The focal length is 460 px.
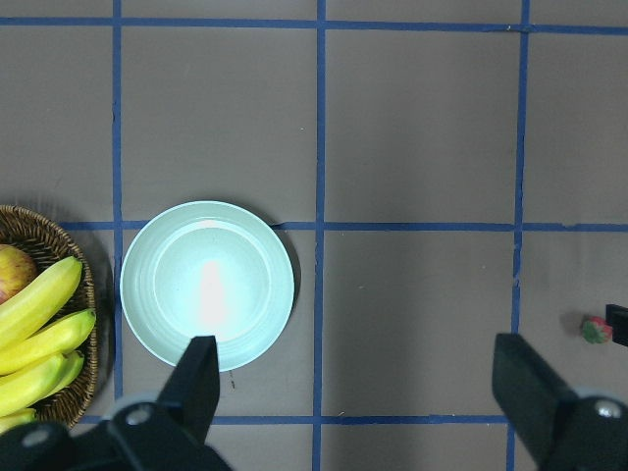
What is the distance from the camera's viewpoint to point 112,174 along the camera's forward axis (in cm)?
53.2

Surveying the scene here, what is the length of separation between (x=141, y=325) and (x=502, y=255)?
1.404 ft

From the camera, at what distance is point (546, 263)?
0.55 meters

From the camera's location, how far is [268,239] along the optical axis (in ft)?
1.72

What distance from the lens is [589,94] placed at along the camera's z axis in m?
0.54

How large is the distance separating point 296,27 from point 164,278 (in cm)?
32.8

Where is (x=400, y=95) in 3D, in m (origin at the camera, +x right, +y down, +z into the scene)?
(0.092, -0.161, 0.534)

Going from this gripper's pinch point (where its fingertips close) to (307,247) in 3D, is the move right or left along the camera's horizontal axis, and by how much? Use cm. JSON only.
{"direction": "left", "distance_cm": 2.8}

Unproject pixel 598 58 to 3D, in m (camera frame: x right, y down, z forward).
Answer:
(0.324, -0.206, 0.537)

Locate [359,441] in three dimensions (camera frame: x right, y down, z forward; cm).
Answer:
(4.5, 25.0, 55.3)

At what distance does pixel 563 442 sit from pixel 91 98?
575 millimetres

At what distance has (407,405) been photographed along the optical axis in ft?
1.82

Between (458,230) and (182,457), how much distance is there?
1.646 feet

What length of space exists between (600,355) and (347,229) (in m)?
0.34

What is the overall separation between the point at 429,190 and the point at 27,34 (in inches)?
19.53

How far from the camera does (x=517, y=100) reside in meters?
0.54

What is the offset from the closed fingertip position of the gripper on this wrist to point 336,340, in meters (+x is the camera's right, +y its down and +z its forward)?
(0.005, 0.089, 0.388)

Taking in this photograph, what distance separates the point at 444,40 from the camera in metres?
0.53

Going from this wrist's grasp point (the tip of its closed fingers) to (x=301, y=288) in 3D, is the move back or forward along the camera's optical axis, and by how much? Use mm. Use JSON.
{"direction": "forward", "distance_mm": 384}

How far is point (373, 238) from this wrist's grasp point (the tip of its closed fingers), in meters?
0.39

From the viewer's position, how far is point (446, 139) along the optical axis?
538 millimetres

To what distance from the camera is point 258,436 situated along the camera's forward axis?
0.55 meters
